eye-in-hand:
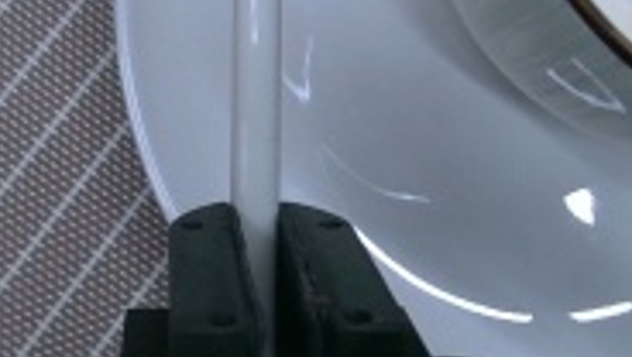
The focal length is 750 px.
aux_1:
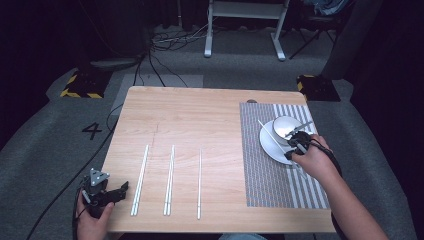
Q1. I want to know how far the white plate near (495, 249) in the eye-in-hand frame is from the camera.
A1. 18 cm

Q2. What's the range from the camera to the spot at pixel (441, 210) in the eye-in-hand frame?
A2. 18 cm

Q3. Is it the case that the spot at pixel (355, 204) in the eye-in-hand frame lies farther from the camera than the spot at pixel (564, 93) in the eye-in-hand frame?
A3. yes

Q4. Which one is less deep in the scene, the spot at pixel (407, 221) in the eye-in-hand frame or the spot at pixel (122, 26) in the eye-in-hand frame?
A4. the spot at pixel (122, 26) in the eye-in-hand frame

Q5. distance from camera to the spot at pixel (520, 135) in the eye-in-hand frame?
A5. 18 cm

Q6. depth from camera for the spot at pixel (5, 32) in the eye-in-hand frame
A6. 16 cm

